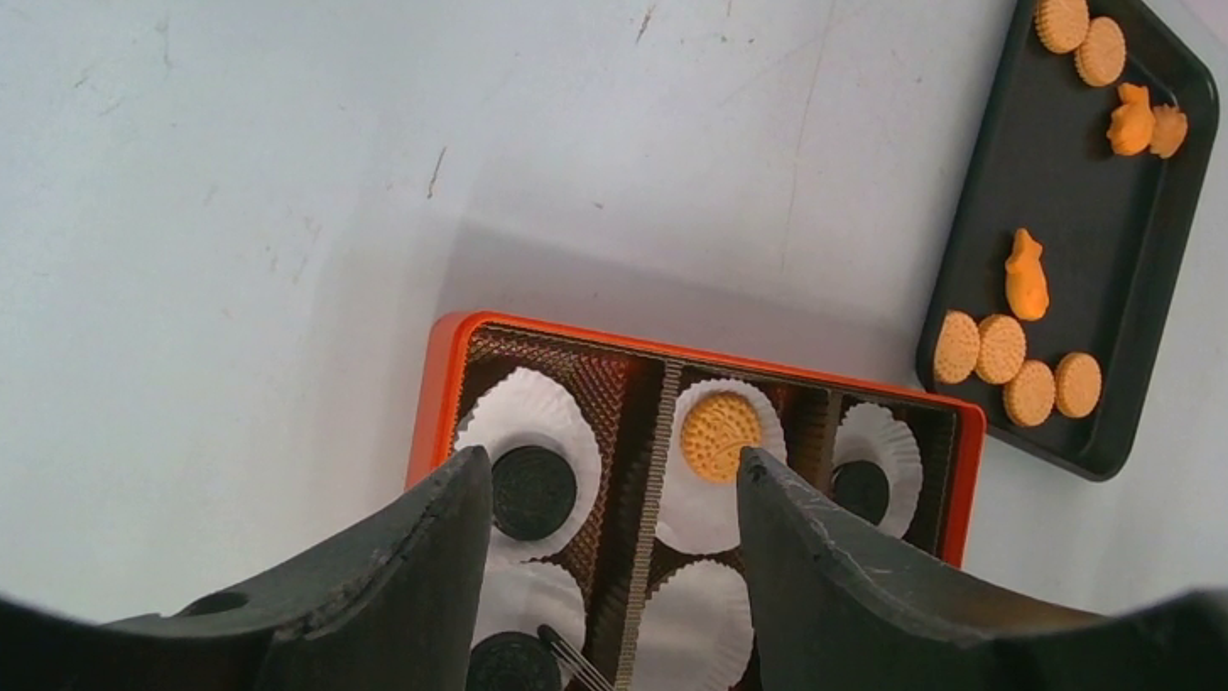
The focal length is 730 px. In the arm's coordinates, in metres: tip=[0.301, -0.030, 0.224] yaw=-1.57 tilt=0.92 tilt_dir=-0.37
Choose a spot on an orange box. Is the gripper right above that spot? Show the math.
Orange box: at (438, 389)
Spot straight below the gripper: (439, 402)
Error right in the image ≈ 0.002 m
Error up in the image ≈ 0.005 m
Image right, in the arm's axes = (cos(yaw), sin(yaw)) = (cos(-1.57), sin(-1.57)) = (0.001, -1.000)
Image up, in the arm's axes = (-sin(yaw), cos(yaw)) = (1.000, 0.001)
Move = error right × image right + error up × image up = 0.002 × (0.001, -1.000) + 0.005 × (1.000, 0.001) = (0.005, -0.002) m
Goal = tip + move = (0.301, -0.030) + (0.005, -0.002) = (0.306, -0.032) m
Length of the move = √(0.005² + (-0.002)²) = 0.005 m
Lined up (within 0.02 m)? 0.005 < 0.02, so yes
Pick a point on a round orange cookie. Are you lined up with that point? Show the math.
Round orange cookie: at (722, 435)
Spot straight below the gripper: (439, 402)
Error right in the image ≈ 0.159 m
Error up in the image ≈ -0.027 m
Image right, in the arm's axes = (cos(yaw), sin(yaw)) = (cos(-1.57), sin(-1.57)) = (0.001, -1.000)
Image up, in the arm's axes = (-sin(yaw), cos(yaw)) = (1.000, 0.001)
Move = error right × image right + error up × image up = 0.159 × (0.001, -1.000) + (-0.027) × (1.000, 0.001) = (-0.027, -0.159) m
Goal = tip + move = (0.301, -0.030) + (-0.027, -0.159) = (0.274, -0.189) m
Length of the move = √((-0.027)² + (-0.159)²) = 0.161 m
Lined up (within 0.02 m)? 0.161 ≥ 0.02, so no
